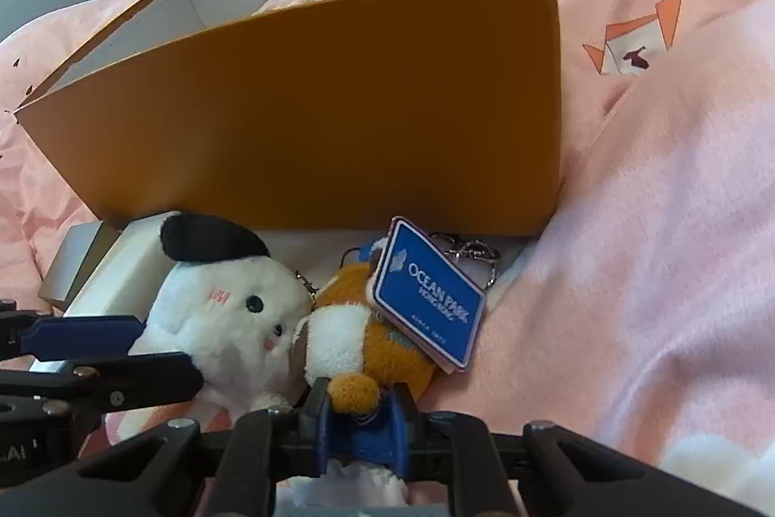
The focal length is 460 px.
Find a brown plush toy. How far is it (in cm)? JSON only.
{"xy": [345, 342], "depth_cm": 15.0}
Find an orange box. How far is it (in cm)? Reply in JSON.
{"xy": [412, 96], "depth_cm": 15.1}
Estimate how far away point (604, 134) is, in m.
0.175
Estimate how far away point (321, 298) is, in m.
0.180
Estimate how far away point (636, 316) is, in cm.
14.2
